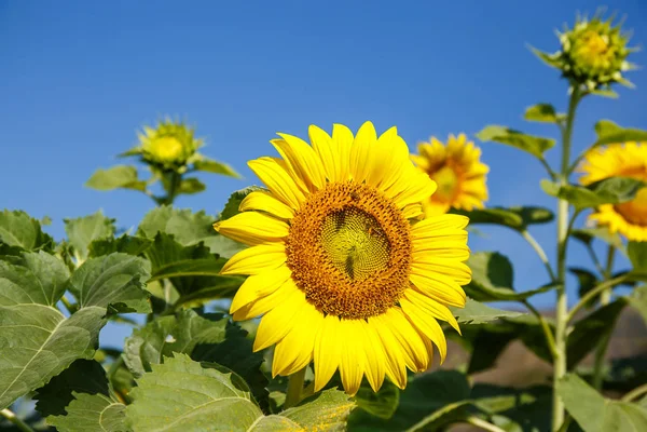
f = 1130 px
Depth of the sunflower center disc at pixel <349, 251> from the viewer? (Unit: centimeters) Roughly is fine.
82
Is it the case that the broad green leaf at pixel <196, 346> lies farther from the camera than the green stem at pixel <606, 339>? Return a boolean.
False
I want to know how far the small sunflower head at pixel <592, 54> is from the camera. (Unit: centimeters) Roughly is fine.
136
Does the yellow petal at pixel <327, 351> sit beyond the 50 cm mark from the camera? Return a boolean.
True
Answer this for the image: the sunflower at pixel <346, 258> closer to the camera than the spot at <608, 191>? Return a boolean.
True
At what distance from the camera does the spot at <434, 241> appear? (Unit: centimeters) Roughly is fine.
83
